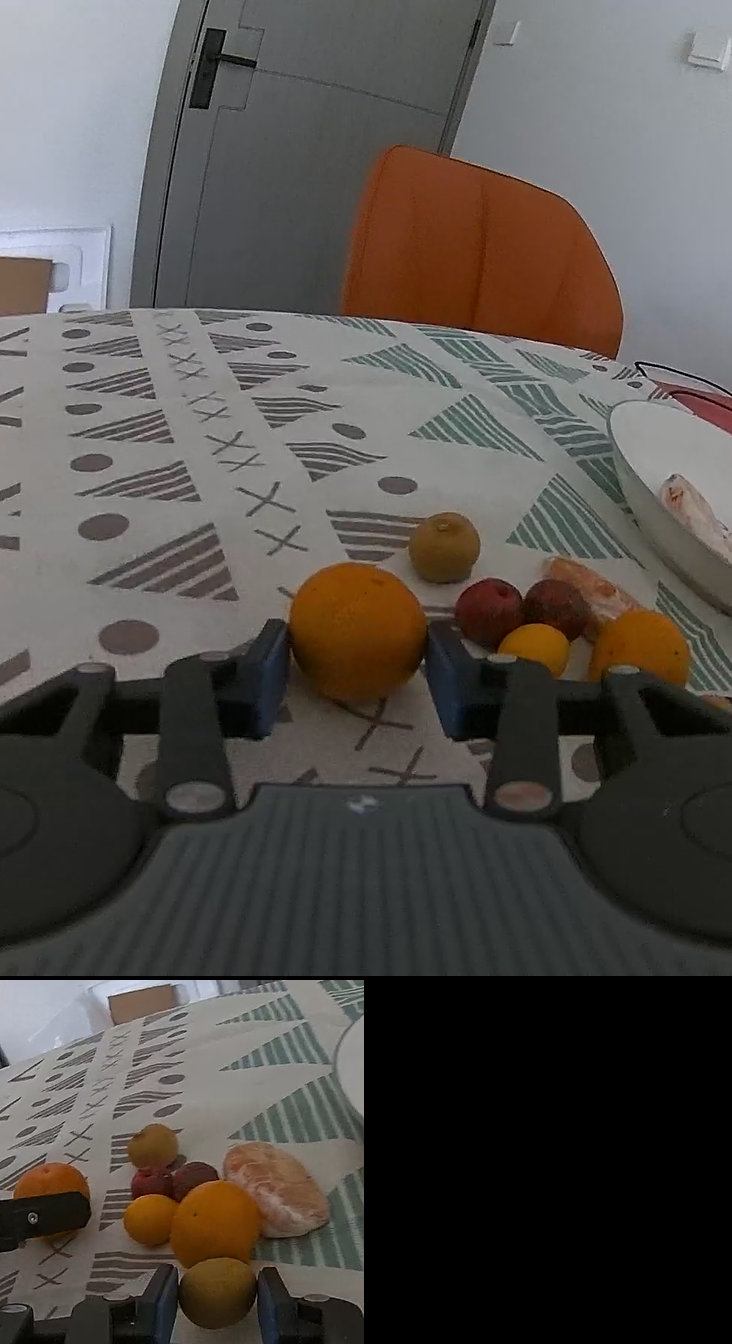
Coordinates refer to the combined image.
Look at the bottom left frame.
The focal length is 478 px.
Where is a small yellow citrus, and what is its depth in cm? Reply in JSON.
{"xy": [149, 1220], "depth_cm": 21.3}
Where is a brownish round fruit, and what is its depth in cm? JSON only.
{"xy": [153, 1144], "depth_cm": 25.5}
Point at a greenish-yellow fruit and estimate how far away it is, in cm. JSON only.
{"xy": [216, 1293], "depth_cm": 12.5}
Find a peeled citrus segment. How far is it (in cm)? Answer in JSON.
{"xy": [277, 1197], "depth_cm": 19.8}
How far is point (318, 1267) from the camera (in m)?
0.18
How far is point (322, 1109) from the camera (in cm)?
25.7
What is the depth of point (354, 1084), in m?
0.22
